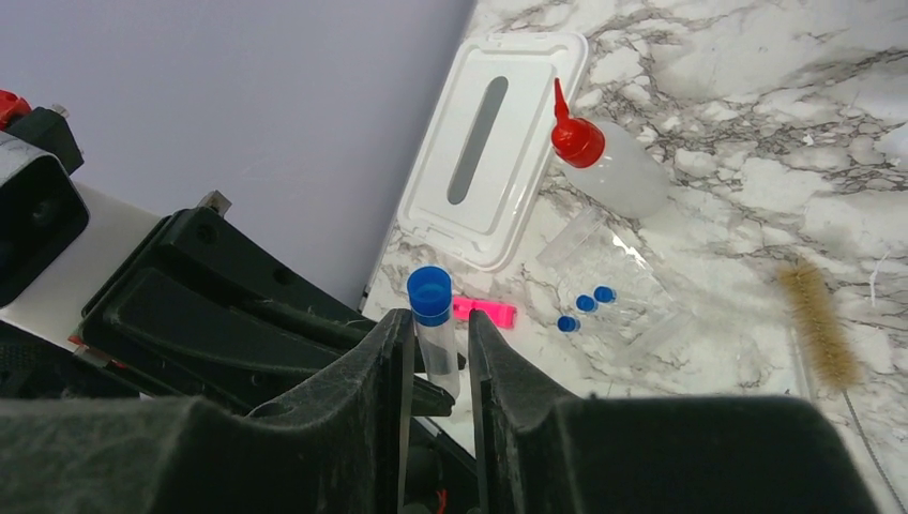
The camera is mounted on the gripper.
Does a rightward nudge carry the bottle near (609, 168) toward the centre or away from the centre of the image?
Away from the centre.
If I flick the bottle near (609, 168) sideways toward whichever left-or-right border of the image is farthest, does it go right or left?
Left.
If the bottle near (609, 168) and the white lid swapped places, would the bottle near (609, 168) look smaller to the camera afterward?
Yes.
To bring the camera into contact with one of the bottle near (609, 168) or the white lid, which needs less travel?
The bottle.
